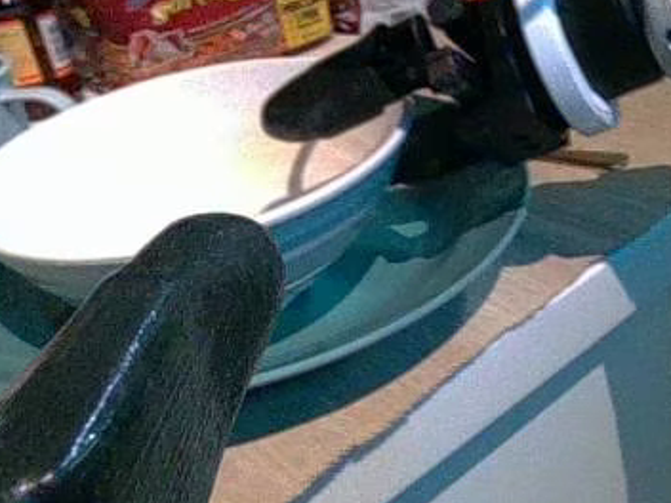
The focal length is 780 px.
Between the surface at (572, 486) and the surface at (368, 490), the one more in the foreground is the surface at (368, 490).
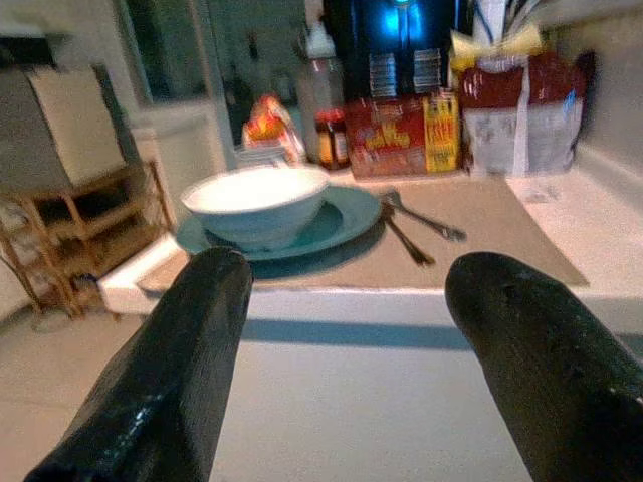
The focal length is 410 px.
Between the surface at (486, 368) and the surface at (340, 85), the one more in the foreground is the surface at (486, 368).
